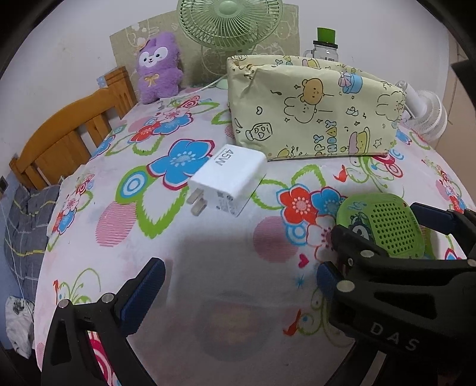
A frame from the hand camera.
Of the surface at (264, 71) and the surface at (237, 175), the surface at (237, 175) is lower.
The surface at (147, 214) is 0.0 in above the table.
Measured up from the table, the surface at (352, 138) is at 1.2 in.
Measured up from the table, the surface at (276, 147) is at 0.8 in.
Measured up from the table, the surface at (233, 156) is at 1.0 in.
